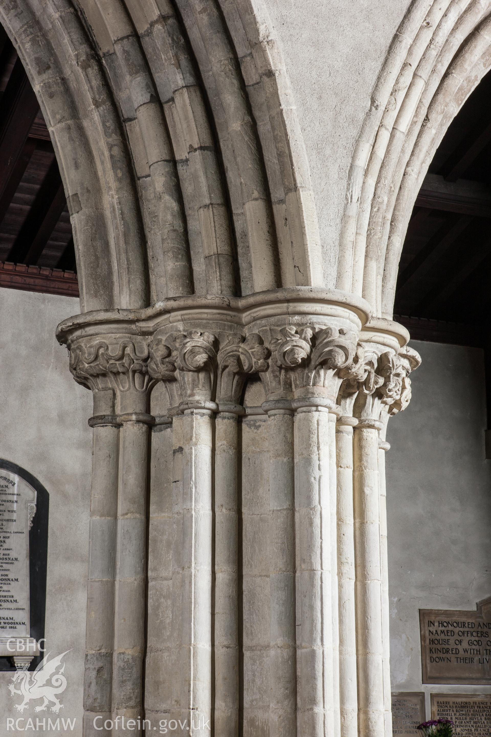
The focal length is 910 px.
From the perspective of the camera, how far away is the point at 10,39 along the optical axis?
15.3ft

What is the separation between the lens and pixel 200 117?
3.16 m

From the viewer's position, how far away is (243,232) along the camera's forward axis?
3145 millimetres

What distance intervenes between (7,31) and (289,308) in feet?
5.09

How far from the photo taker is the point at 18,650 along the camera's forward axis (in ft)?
20.3

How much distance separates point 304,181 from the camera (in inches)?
121

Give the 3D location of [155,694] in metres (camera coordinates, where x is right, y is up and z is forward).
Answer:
(-0.28, -1.02, 2.84)

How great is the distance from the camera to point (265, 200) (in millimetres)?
3115

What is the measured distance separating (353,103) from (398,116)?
20cm

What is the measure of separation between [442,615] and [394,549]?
2.29 ft

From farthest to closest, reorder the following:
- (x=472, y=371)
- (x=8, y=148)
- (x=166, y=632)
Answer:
(x=472, y=371) → (x=8, y=148) → (x=166, y=632)

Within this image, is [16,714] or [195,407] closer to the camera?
[195,407]

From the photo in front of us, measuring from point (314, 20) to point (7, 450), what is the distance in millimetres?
4255

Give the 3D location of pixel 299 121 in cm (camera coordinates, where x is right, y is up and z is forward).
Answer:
(19, 85, 313)

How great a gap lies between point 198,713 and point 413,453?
5.40m

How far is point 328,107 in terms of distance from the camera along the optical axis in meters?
3.21

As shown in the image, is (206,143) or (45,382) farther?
(45,382)

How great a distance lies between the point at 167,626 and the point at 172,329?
97cm

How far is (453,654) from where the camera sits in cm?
759

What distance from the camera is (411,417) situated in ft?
26.1

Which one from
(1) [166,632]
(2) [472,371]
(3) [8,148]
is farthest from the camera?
(2) [472,371]

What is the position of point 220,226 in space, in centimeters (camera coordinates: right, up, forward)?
(-9, 49, 314)

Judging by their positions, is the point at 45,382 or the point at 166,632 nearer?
the point at 166,632
